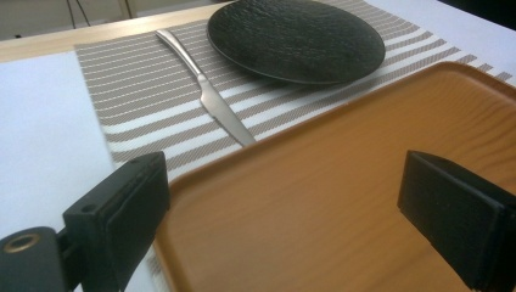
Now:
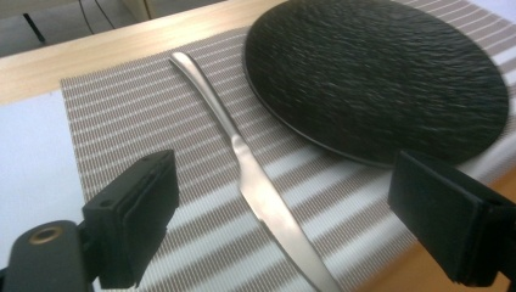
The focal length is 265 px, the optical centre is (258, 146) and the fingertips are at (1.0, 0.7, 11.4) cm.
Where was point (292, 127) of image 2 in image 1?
[242, 65]
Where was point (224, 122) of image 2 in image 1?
[193, 68]
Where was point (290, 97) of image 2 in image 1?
[239, 52]
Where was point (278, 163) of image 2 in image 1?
[229, 90]
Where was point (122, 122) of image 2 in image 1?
[120, 68]
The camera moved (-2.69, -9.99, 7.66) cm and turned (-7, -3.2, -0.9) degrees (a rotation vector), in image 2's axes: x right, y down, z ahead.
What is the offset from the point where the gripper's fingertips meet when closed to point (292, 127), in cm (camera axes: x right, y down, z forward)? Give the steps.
In image 1: (242, 65)
Lens distortion: small
Without the rotation = (242, 65) rotated by (7, 3.2, 0.9) degrees = (258, 28)
Disparity in y = 28 - 127 = -99 px
Pixels from centre = 28 - 146 = -118 px
Depth = (focal length * move down - pixels from centre * move ahead) / disparity = (265 * (-9.99) - (-118) * 7.66) / (-99) = (-2647.35 - (-903.88)) / (-99) = -1743.47 / (-99) = 17.6 cm
Right of the camera = (x - centre x) * depth / focal length = (292 - 258) * 17.6 / 265 = 2.3 cm
Down from the camera = (y - centre y) * depth / focal length = (127 - 146) * 17.6 / 265 = -1.3 cm
Offset = (right, down, depth) - fingertips = (2.3, -1.3, 17.6) - (1.0, 0.7, 11.4) = (1.3, -2.0, 6.2) cm
Between the fingers? no
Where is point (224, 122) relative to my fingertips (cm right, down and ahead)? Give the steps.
In image 1: (193, 68)
Lens distortion: small
Without the rotation = (193, 68) rotated by (7, 3.2, 0.9) degrees = (207, 32)
Disparity in y = 32 - 122 = -90 px
Pixels from centre = 32 - 146 = -114 px
Depth = (focal length * move down - pixels from centre * move ahead) / disparity = (265 * (-9.99) - (-114) * 7.66) / (-90) = (-2647.35 - (-873.24)) / (-90) = -1774.11 / (-90) = 19.7 cm
Right of the camera = (x - centre x) * depth / focal length = (224 - 258) * 19.7 / 265 = -2.5 cm
Down from the camera = (y - centre y) * depth / focal length = (122 - 146) * 19.7 / 265 = -1.8 cm
Offset = (right, down, depth) - fingertips = (-2.5, -1.8, 19.7) - (1.0, 0.7, 11.4) = (-3.5, -2.5, 8.3) cm
Between the fingers? no
